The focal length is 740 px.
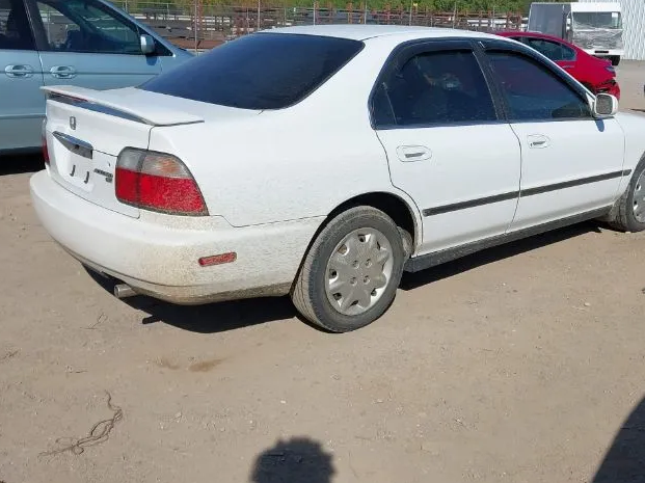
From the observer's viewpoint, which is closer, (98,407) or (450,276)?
(98,407)

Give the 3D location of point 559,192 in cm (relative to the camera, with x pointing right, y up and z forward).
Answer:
(156, 32, 480)

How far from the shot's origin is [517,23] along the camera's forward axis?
128 ft

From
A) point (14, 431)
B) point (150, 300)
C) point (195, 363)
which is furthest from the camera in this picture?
point (150, 300)

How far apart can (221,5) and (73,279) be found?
26.4 metres

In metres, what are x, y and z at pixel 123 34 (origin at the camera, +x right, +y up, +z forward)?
(-2.01, 2.09, 7.47)

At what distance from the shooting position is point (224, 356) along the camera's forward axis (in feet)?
12.2

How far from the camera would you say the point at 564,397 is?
11.1 feet

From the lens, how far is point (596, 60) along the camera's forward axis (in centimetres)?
1272

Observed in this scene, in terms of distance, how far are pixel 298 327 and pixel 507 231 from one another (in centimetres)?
151

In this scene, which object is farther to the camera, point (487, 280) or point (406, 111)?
point (487, 280)

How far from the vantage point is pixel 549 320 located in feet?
13.8

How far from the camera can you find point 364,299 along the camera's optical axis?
3944mm

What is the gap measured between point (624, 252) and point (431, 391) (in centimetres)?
269

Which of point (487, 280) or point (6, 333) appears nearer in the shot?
point (6, 333)

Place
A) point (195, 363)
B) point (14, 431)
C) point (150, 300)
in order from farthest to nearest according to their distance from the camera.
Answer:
point (150, 300) > point (195, 363) > point (14, 431)

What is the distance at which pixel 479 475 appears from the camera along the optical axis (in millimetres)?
2845

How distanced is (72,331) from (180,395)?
36.4 inches

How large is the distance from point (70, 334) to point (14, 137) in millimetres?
3572

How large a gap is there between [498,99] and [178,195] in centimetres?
220

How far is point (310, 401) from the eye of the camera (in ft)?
10.9

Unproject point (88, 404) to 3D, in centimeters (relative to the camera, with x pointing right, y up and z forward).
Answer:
(-102, -71, 330)

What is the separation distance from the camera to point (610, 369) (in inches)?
144
